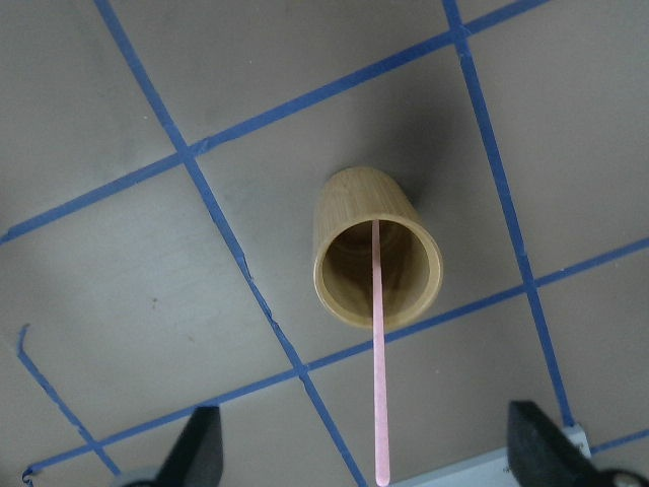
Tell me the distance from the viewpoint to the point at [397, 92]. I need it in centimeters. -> 37.8
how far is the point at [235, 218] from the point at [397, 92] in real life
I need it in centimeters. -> 17.4
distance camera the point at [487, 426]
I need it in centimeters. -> 51.3
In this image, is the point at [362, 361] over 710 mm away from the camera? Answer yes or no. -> no
